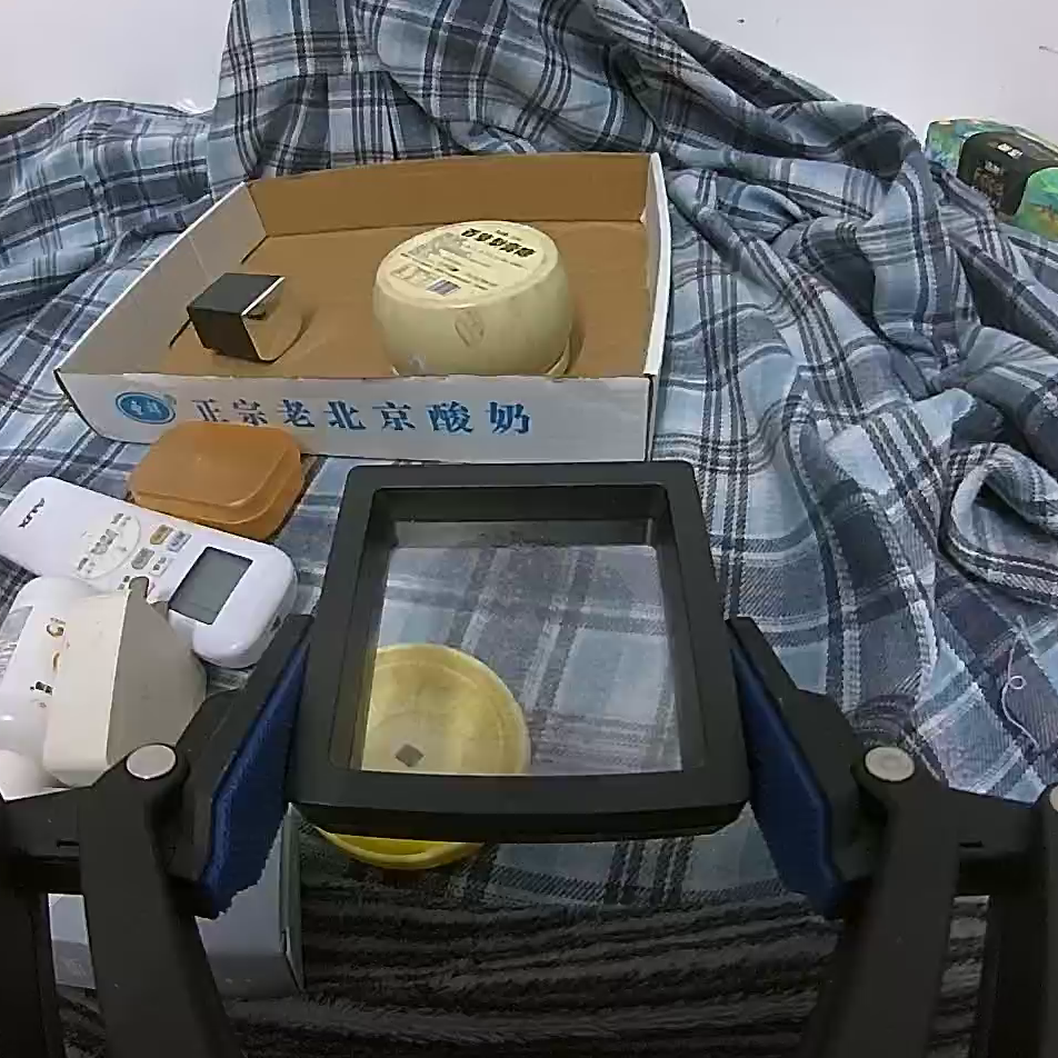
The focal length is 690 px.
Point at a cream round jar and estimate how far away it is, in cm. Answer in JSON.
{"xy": [475, 301], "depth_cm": 21.6}
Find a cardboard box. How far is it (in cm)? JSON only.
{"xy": [380, 407], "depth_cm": 21.7}
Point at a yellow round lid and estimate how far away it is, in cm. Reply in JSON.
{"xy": [441, 711], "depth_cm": 10.1}
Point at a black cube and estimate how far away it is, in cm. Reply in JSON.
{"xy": [235, 316], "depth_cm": 27.1}
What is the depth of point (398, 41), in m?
0.297
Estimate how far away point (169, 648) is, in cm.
16.3
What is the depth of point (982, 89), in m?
0.365
